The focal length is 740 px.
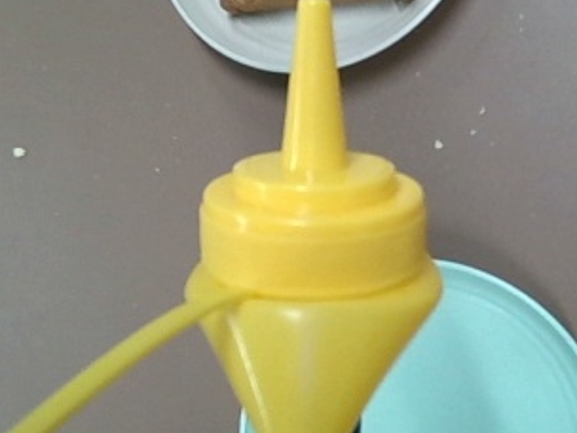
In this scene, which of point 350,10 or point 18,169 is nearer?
point 350,10

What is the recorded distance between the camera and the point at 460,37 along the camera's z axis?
1.271 ft

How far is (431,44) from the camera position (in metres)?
0.394

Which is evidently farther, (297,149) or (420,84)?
(420,84)

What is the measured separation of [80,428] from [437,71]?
31.3 cm

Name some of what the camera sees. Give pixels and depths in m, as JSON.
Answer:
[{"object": "yellow squeeze bottle", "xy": [312, 272], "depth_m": 0.105}]

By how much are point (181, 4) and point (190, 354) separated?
0.206 m

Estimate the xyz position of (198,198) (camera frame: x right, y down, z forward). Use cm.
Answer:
(-5.3, -1.1, 45.3)

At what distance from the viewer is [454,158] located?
388mm

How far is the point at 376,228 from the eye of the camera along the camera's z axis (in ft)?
0.349

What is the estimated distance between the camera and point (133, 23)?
473mm

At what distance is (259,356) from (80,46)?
16.62 inches

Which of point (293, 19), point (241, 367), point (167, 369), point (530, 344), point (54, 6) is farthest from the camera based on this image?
point (54, 6)

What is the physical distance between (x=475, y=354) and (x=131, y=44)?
0.283 m

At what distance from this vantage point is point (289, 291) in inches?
4.18

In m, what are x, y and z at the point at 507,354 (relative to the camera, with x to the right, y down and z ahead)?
(0.112, 0.070, 0.367)

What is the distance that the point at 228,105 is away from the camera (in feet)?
1.461

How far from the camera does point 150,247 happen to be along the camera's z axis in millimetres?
466
